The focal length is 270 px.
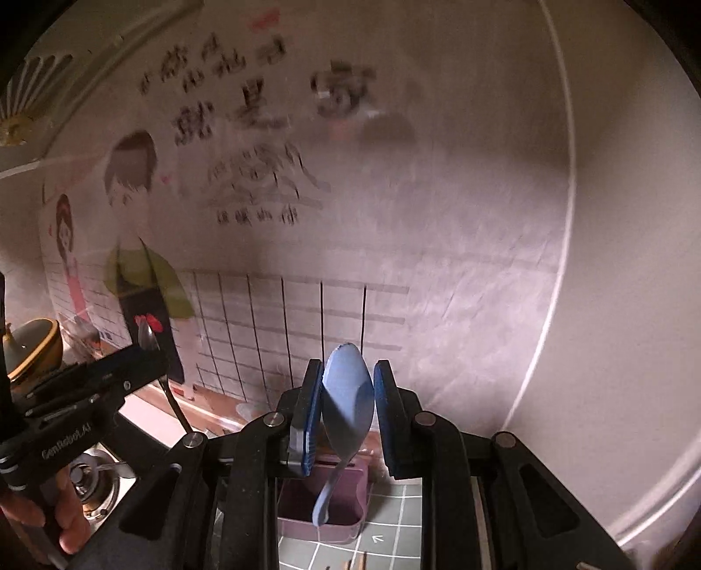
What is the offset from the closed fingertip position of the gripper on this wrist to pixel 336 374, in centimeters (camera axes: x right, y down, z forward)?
(-0.6, -0.6, -2.4)

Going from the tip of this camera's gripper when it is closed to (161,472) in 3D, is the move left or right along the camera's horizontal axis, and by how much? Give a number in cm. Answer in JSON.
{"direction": "left", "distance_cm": 4.8}

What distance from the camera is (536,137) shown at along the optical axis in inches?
6.08

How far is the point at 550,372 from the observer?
0.193m

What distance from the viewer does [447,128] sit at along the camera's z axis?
174 mm

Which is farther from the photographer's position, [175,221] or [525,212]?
[175,221]

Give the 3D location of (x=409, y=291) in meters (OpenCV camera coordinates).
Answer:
(0.053, -0.006, 0.234)

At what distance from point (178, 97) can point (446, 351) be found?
41.4 centimetres

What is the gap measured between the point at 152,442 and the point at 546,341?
24.45 inches

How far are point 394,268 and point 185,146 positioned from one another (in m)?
0.265

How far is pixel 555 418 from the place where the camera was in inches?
6.49

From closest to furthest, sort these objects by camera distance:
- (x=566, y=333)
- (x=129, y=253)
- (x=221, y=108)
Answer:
1. (x=566, y=333)
2. (x=221, y=108)
3. (x=129, y=253)

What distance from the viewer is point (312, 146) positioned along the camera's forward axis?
0.667 ft

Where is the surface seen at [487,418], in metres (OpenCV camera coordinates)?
(0.164, 0.144, 0.268)

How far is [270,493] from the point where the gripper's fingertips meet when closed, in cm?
8.4

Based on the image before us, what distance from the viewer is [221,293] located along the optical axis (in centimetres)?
28.4

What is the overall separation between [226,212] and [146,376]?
0.586 ft

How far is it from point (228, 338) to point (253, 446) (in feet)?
0.903

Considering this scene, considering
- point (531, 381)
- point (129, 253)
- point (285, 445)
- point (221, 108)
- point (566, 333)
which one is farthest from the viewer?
point (129, 253)

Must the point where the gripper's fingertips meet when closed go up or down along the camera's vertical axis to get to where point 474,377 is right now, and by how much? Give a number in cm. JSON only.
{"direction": "down", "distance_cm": 4.6}

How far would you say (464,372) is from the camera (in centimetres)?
25.1

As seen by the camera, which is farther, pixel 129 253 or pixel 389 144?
pixel 129 253

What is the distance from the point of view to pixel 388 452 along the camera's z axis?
0.070 m

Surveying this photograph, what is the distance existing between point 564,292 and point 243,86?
0.359 metres

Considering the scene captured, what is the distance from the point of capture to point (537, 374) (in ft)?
0.719

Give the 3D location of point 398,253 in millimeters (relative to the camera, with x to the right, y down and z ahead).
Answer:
(41, -38, 223)

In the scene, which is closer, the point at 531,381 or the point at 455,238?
the point at 455,238
